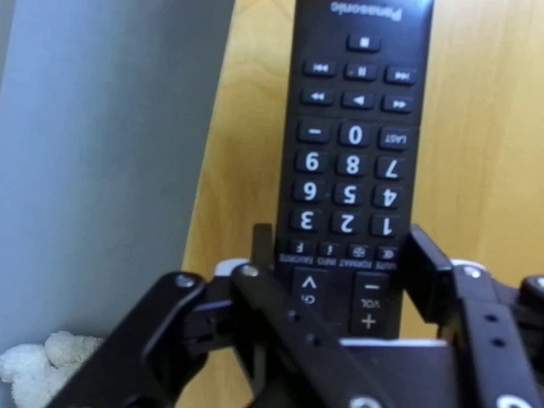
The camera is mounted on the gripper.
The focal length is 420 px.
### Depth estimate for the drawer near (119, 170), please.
Maybe 416 millimetres.

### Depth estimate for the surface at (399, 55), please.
Maybe 153 millimetres.

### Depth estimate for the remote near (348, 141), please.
Maybe 150 millimetres.

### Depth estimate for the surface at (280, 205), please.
Maybe 152 millimetres.

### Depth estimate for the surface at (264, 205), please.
Maybe 203 millimetres.

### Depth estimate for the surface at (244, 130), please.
Maybe 199 millimetres.

